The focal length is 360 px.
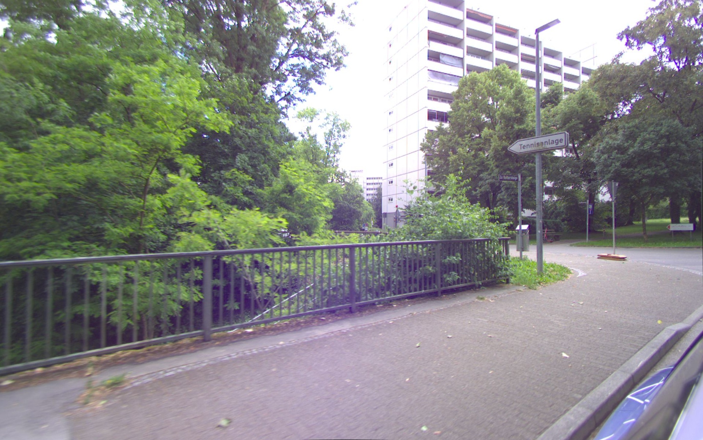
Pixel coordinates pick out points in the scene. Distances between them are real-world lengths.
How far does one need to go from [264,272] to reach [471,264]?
7541 mm

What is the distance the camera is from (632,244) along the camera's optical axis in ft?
70.3

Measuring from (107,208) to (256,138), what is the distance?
24.3 ft

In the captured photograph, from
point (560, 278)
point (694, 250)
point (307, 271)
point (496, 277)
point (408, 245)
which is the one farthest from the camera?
point (694, 250)

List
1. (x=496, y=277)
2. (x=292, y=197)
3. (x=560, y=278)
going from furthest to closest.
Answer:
(x=292, y=197)
(x=560, y=278)
(x=496, y=277)

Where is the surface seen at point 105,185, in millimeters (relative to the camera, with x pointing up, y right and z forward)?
(858, -7150, 10796)

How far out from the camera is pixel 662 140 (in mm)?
22126

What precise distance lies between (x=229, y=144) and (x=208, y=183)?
2.10 meters

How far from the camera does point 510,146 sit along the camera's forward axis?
957 cm

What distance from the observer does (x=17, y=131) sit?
32.9 ft

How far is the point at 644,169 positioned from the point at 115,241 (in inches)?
1094

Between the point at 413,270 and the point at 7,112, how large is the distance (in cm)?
1092

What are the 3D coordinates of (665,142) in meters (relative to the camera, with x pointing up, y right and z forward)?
(4.20, 18.88, 21.52)

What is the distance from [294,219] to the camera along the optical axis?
44.0 feet

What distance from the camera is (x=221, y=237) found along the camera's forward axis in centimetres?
516

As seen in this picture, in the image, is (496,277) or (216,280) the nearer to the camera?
(496,277)

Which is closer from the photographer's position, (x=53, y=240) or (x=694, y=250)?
(x=53, y=240)

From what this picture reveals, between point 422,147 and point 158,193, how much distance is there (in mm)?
33570

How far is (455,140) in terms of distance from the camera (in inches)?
1484

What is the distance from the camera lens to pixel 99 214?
10079mm

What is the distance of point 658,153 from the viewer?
877 inches

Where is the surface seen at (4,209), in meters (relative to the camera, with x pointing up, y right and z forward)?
(0.18, -10.14, 10.76)
